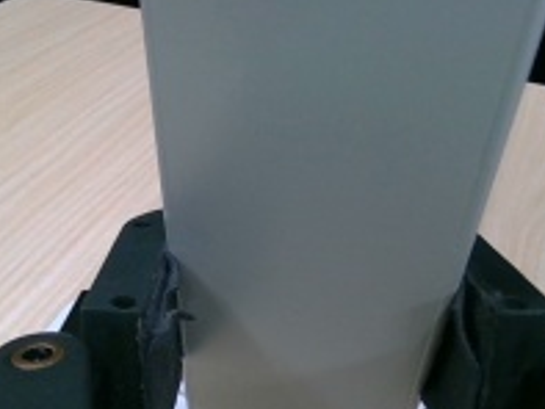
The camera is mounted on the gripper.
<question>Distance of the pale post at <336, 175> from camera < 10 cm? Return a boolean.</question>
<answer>True</answer>
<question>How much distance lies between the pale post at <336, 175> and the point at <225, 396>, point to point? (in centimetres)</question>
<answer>The distance of the pale post at <336, 175> from the point at <225, 396> is about 4.7 cm.</answer>
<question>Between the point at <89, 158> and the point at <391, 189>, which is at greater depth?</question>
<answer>Of the pair the point at <89, 158> and the point at <391, 189>, the one farther out is the point at <89, 158>.</answer>
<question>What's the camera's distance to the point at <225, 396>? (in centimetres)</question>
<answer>The point at <225, 396> lies at roughly 10.0 cm from the camera.</answer>
